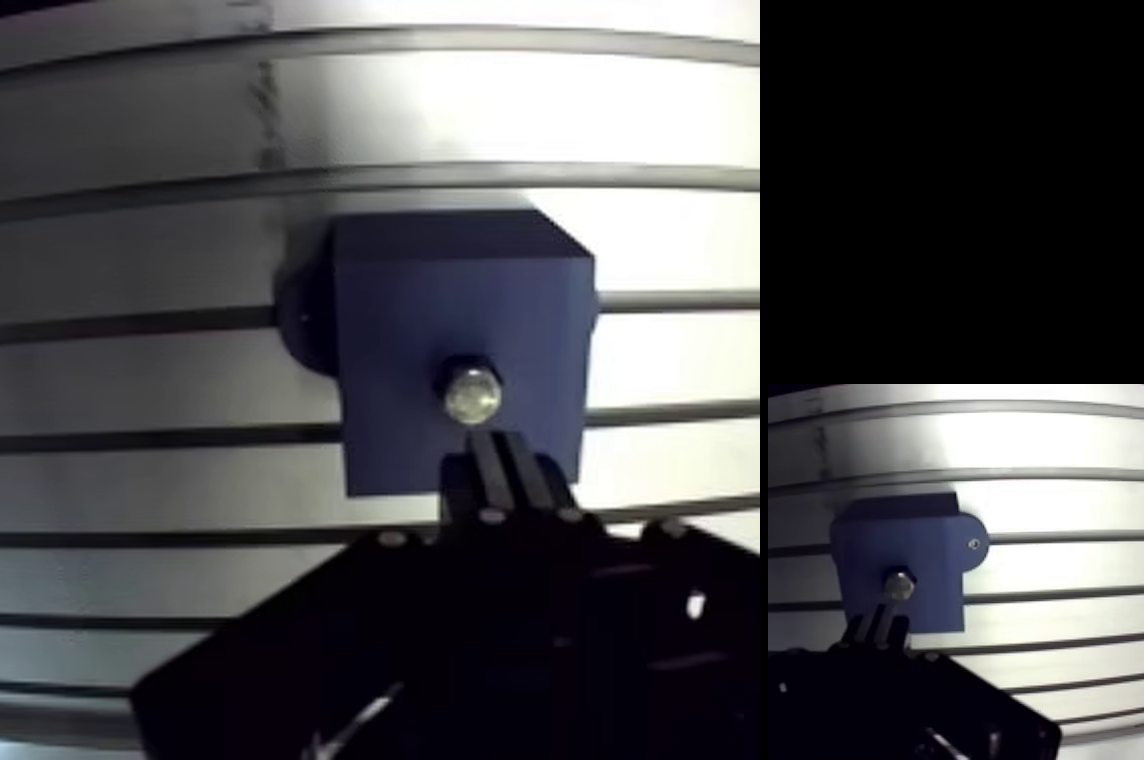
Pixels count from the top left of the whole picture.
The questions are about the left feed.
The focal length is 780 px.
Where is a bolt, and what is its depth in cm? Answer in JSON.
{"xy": [472, 388], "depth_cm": 21.7}
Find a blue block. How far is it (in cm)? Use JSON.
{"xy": [396, 324], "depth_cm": 21.8}
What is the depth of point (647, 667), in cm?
9.2
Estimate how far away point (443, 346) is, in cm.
22.1
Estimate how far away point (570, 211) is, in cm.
27.4
